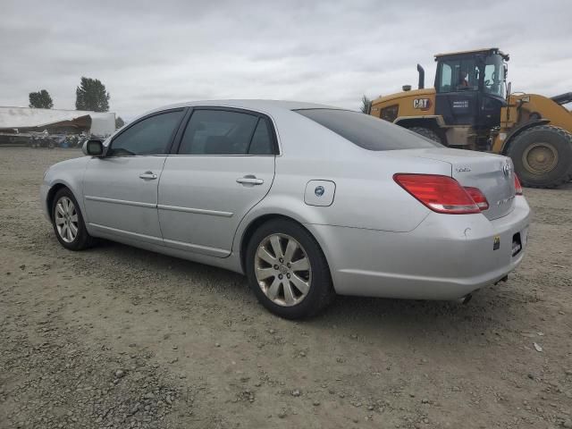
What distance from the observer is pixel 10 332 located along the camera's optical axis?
284 centimetres

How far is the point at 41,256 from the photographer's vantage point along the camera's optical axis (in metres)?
4.47

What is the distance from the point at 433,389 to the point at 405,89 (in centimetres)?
1077

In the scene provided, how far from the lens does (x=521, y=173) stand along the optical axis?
1013cm

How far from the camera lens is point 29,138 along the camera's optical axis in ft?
118

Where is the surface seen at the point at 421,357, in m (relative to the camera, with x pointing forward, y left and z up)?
(2.66, -0.78, -0.82)

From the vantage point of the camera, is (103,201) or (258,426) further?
(103,201)

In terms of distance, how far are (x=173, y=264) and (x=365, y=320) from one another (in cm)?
200

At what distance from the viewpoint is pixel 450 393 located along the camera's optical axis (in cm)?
229

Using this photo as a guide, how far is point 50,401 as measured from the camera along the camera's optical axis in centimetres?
216

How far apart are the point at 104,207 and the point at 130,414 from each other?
2542 millimetres

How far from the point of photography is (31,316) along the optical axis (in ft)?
10.1

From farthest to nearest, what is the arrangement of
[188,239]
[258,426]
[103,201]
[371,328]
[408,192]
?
[103,201] > [188,239] > [371,328] > [408,192] > [258,426]

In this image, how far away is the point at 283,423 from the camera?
2.06m

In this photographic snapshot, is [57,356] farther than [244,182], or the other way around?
[244,182]

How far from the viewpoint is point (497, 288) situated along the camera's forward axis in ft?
12.2

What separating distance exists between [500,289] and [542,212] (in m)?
4.17

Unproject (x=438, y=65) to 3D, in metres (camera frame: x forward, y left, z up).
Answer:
(10.65, -3.52, 3.44)

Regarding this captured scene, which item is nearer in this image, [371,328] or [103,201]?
[371,328]

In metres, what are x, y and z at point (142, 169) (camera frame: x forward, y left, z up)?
(3.91, 1.22, 0.38)

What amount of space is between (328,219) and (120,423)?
1.51m

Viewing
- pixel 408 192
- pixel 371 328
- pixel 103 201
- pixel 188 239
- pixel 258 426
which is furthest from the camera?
pixel 103 201

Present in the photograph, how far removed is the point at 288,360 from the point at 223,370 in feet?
1.20
